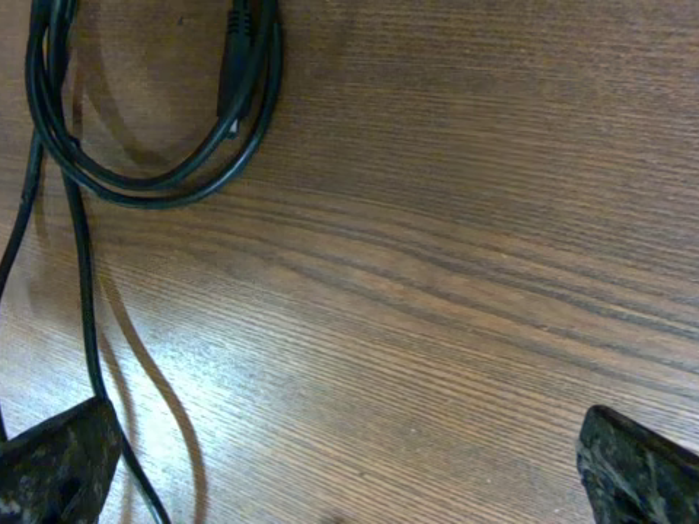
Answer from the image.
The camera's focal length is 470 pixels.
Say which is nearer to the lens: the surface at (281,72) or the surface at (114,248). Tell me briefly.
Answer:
It looks like the surface at (281,72) is nearer.
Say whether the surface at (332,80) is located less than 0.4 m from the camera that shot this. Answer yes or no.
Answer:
yes
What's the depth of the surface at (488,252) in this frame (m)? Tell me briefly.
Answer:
It's 0.170 m away.
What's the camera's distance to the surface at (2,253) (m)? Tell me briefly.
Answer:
It's roughly 0.274 m from the lens.
